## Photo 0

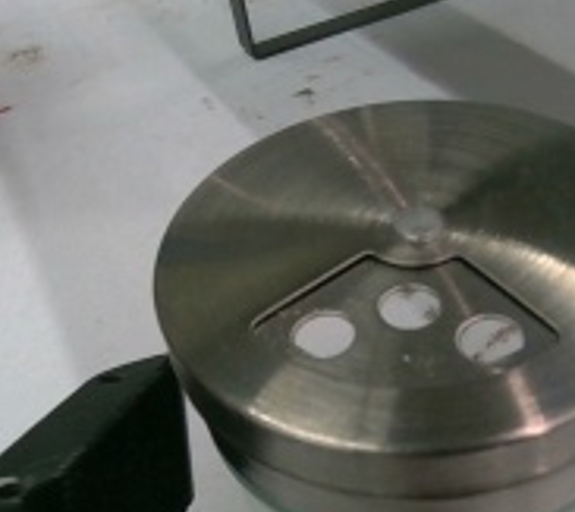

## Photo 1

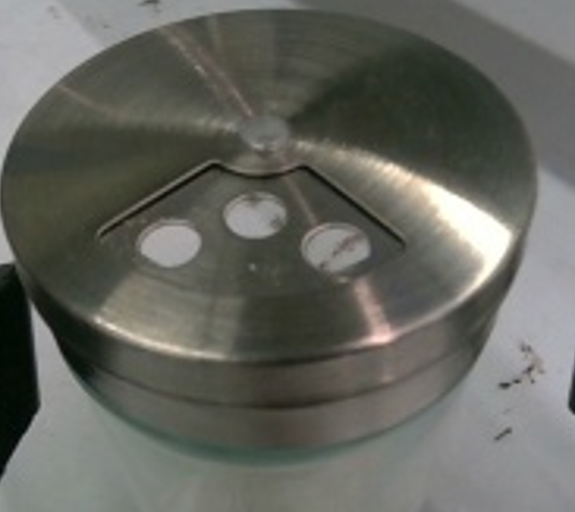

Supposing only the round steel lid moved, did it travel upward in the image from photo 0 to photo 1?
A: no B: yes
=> B
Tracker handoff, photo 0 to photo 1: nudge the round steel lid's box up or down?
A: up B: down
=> A
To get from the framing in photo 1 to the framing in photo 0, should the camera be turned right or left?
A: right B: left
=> B
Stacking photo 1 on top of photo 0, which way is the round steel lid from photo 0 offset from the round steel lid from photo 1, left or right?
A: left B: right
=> B
